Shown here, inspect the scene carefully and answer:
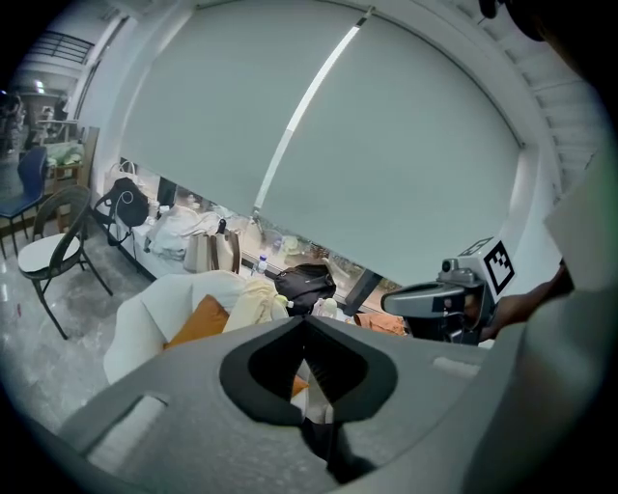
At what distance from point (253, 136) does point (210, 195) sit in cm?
42.2

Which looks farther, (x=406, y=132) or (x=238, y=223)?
(x=238, y=223)

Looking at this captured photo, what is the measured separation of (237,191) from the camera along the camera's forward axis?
74.7 centimetres

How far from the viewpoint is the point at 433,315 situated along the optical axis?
0.133 meters

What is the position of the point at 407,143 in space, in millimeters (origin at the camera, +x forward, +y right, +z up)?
(603, 549, 552)

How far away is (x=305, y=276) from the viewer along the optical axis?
920 millimetres

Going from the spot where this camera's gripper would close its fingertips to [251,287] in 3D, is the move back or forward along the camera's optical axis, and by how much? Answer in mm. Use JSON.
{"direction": "forward", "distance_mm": 502}

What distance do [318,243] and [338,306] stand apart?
0.553 meters

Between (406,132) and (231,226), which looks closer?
(406,132)

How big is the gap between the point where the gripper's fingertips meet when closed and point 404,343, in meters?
0.068

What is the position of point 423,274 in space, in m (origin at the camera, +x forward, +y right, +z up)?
(0.821, 0.794, -0.202)

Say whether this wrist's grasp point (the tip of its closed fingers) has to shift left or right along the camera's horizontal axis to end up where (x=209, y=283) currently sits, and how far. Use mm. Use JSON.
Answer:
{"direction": "left", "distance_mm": 433}

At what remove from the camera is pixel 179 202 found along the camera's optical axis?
1.021m

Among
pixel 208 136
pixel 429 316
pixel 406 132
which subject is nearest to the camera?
pixel 429 316

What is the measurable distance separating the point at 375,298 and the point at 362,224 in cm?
75.5

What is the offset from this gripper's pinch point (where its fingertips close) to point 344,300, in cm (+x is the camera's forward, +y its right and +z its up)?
(94.5, 28.6, -37.5)

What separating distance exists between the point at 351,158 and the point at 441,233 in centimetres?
73.0

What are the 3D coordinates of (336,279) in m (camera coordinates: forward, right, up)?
(1.143, 0.248, -0.280)

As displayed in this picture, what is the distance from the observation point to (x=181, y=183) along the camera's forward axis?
2.449 feet

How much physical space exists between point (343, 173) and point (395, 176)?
0.944 ft

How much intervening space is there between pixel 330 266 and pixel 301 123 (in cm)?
91.8

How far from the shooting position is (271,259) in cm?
117.8

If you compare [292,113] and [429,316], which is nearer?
[429,316]

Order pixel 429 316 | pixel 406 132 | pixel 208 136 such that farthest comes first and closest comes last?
pixel 208 136 > pixel 406 132 > pixel 429 316

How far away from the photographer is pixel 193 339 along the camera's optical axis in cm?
42.9

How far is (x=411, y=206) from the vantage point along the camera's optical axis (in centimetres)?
70.5

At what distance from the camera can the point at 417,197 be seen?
0.686 m
